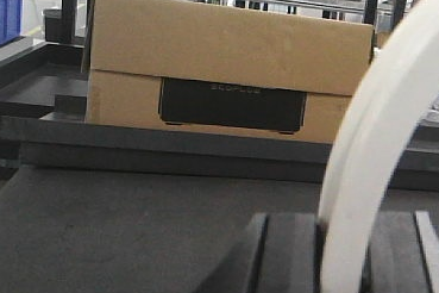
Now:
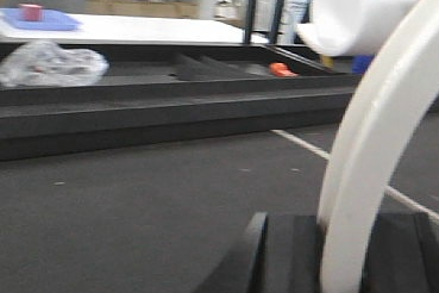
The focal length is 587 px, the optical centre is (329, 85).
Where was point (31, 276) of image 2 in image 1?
[208, 268]
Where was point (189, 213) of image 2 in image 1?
hidden
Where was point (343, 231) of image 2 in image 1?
moved
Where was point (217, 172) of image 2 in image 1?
hidden
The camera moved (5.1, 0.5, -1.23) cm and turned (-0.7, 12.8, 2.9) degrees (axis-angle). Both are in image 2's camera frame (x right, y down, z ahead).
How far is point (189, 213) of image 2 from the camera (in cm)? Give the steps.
Same point in image 1: hidden, so can't triangulate
Depth by eye ≈ 89.5 cm
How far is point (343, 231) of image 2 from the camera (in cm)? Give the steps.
Same point in image 1: it moved, so can't triangulate
Depth by eye ≈ 9.7 cm
